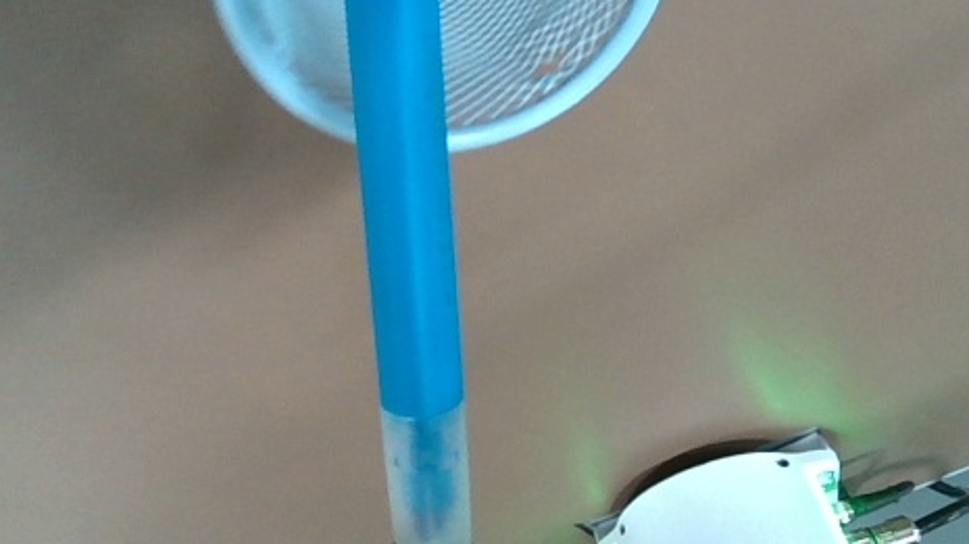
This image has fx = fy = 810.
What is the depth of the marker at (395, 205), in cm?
12.9
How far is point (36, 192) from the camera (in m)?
0.289
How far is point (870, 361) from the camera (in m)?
0.505
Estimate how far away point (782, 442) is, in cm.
56.8
